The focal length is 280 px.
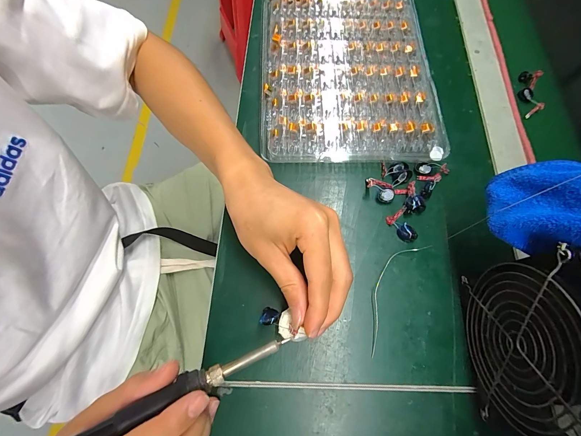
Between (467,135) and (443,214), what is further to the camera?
(467,135)

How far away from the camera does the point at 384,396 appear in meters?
0.232

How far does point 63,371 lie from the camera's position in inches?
14.54

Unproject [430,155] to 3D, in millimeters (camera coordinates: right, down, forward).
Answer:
(152, -67, 295)

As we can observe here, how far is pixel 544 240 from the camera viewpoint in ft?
0.570

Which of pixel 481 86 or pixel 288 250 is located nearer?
pixel 288 250

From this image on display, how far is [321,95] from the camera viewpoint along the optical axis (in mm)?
316

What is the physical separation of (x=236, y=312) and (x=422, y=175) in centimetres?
24.0

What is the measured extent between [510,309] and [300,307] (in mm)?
155

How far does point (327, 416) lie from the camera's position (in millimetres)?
228

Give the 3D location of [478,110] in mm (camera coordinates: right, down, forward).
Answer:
(237, -135, 341)

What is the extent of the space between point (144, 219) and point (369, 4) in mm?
461

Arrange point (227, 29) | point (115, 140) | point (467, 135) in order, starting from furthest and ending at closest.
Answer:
point (227, 29) > point (115, 140) > point (467, 135)

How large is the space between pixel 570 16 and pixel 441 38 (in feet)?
2.195

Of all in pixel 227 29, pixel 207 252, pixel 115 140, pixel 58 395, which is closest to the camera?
pixel 58 395

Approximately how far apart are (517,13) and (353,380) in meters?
0.713

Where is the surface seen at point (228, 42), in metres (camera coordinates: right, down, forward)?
(-0.269, -0.780, 1.267)

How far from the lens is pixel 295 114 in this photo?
308mm

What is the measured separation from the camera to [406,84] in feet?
1.057

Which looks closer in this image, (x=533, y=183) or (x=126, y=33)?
(x=533, y=183)

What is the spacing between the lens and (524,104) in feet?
1.174

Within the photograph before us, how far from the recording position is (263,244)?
21.6 cm

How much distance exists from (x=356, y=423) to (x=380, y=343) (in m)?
0.065
